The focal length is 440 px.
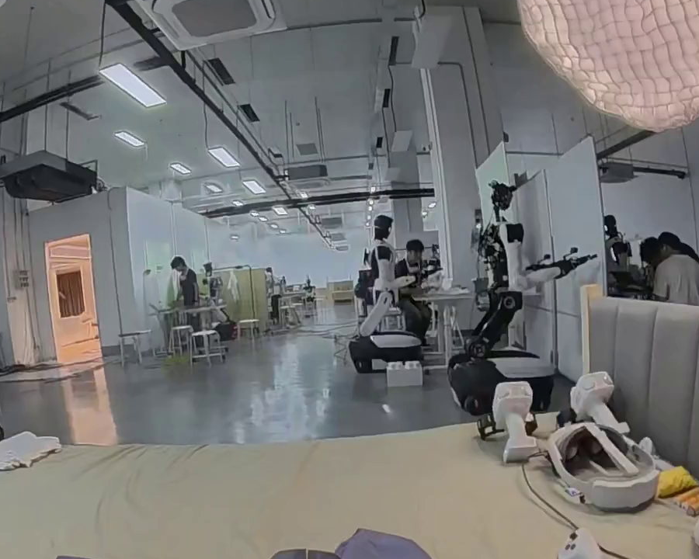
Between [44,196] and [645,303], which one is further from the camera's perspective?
[44,196]

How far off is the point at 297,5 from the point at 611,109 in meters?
5.971

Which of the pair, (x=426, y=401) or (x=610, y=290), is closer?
(x=610, y=290)

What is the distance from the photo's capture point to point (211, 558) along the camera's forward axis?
605 mm

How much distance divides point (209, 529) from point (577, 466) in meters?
0.791

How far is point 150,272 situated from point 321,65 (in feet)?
15.925

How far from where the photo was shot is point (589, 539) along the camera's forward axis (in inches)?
20.59

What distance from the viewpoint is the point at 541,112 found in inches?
297.13

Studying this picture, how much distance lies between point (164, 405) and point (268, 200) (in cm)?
518.2

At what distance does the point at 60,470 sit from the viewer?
980 millimetres

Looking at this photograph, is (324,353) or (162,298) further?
(162,298)

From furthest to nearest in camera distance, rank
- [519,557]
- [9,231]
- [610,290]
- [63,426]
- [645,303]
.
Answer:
[9,231], [63,426], [610,290], [645,303], [519,557]

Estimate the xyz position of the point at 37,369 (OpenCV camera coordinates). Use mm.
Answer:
(-5335, 1336, 6188)

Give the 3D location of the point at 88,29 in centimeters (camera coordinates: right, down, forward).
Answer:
(-358.2, -381.5, 507.4)

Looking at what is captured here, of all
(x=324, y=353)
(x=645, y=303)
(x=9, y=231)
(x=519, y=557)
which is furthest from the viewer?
(x=9, y=231)

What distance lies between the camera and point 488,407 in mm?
2700

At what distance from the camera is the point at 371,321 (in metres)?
4.363

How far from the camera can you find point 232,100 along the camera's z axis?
27.052 feet

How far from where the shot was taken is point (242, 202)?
8129 millimetres

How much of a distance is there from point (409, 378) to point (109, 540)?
3.213 metres

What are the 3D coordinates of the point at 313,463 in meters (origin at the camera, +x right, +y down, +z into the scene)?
(-0.087, 0.457, 1.028)

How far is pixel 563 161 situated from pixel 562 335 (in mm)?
1385

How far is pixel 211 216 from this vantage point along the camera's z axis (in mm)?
7916
